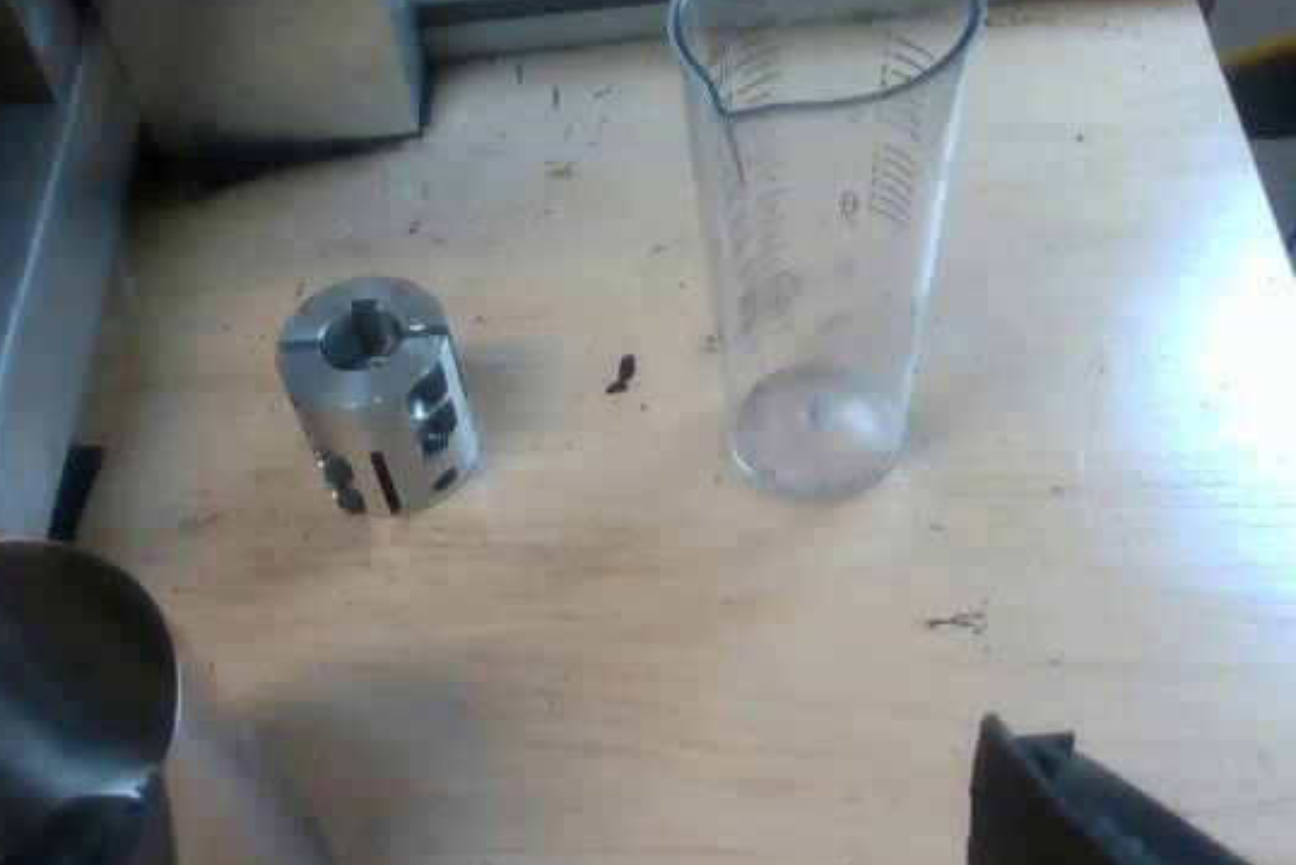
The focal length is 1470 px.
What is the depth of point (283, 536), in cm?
36.0
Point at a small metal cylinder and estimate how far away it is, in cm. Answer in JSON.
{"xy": [367, 352], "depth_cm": 35.0}
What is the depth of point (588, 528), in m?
0.35
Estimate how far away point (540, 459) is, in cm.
36.4
